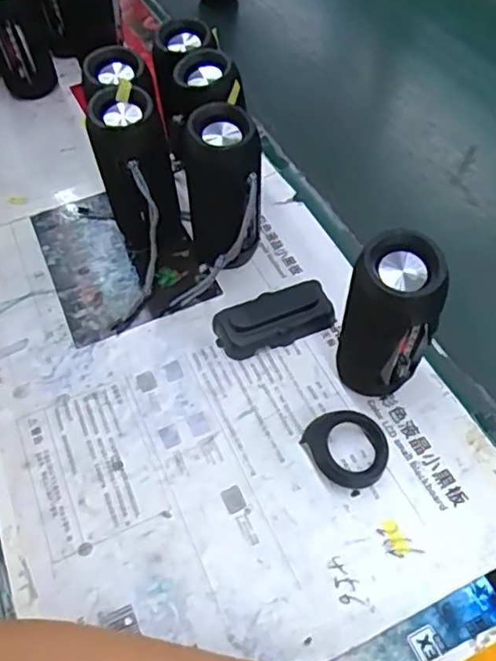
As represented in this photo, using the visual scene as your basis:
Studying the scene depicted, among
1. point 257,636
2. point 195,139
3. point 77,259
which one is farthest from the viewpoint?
point 77,259

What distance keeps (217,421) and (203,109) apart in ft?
0.86

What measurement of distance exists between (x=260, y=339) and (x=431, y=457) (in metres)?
0.17

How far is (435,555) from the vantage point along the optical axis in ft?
1.44

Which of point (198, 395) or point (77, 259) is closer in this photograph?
point (198, 395)

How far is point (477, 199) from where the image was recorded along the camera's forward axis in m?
0.69

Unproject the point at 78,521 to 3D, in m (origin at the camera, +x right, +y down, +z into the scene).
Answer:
(-0.127, 0.143, 0.479)

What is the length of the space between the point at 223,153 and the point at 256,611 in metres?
0.35

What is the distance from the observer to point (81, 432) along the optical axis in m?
0.53

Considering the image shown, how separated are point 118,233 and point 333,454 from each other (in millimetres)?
333

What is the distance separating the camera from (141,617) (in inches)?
17.08

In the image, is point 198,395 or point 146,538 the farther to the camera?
point 198,395

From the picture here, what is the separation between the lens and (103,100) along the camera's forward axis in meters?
0.55

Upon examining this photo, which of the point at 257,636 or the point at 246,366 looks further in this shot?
the point at 246,366

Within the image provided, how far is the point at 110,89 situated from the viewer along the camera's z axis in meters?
0.55

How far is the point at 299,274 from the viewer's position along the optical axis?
24.00 inches

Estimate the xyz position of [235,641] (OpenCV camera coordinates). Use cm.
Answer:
(-0.8, 20.5, 42.0)

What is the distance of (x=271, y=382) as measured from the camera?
0.54m

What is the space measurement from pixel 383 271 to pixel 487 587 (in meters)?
0.23

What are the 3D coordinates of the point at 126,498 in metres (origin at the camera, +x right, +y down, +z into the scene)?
(-0.093, 0.129, 0.486)

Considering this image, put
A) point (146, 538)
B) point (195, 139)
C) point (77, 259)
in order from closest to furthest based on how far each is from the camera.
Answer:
point (146, 538) < point (195, 139) < point (77, 259)

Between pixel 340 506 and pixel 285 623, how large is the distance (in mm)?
91

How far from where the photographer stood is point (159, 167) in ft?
1.94
